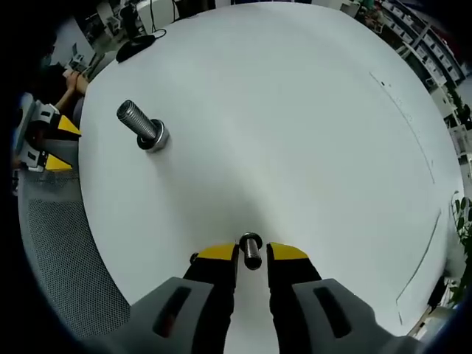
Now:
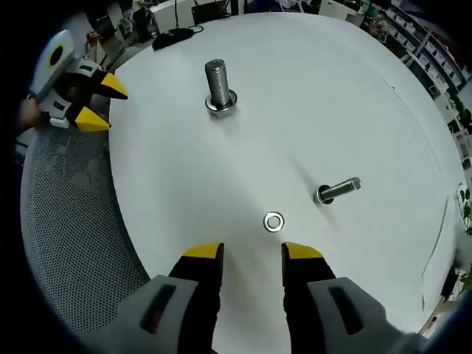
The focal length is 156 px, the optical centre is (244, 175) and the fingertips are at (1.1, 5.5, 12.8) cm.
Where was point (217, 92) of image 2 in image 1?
[141, 129]
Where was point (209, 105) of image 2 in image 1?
[142, 139]
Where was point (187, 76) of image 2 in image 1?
[148, 90]
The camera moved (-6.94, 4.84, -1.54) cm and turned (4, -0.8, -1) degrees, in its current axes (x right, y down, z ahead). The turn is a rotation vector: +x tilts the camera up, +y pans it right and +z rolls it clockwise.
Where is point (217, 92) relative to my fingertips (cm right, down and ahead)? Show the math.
In image 1: (141, 129)
Lens distortion: too large to triangulate
Estimated depth ≈ 14.1 cm
Right of the camera ≈ -2.7 cm
Down from the camera ≈ -8.5 cm
From the fingertips = (right, down, depth) - fingertips = (-2.7, -8.5, 14.1) - (1.1, 5.5, 12.8) = (-3.8, -14.0, 1.3) cm
If I closed now, would that point be between the fingertips? no
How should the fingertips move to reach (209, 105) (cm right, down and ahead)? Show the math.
In image 1: (142, 139)
Lens distortion: too large to triangulate
Estimated depth ≈ 16.0 cm
Right of the camera ≈ -3.9 cm
Down from the camera ≈ -8.0 cm
From the fingertips = (right, down, depth) - fingertips = (-3.9, -8.0, 16.0) - (1.1, 5.5, 12.8) = (-5.0, -13.5, 3.2) cm
If I closed now, would that point be between the fingertips? no
